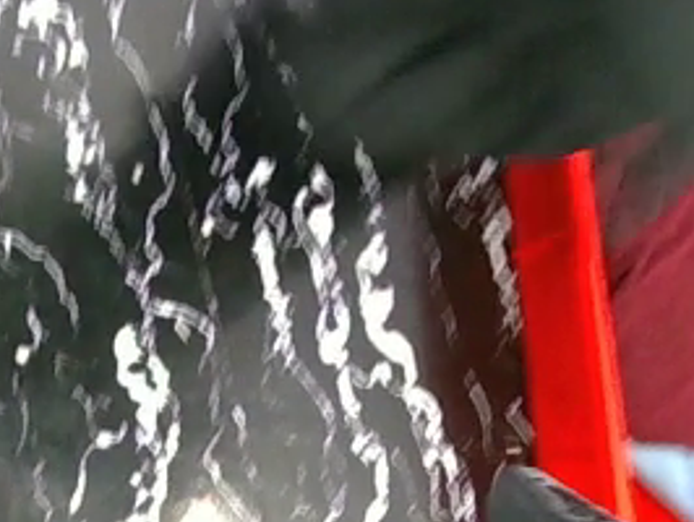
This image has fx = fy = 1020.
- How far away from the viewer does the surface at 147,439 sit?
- 50.8 cm
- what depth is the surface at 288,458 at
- 55.4 cm
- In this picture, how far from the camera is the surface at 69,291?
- 51.0 cm
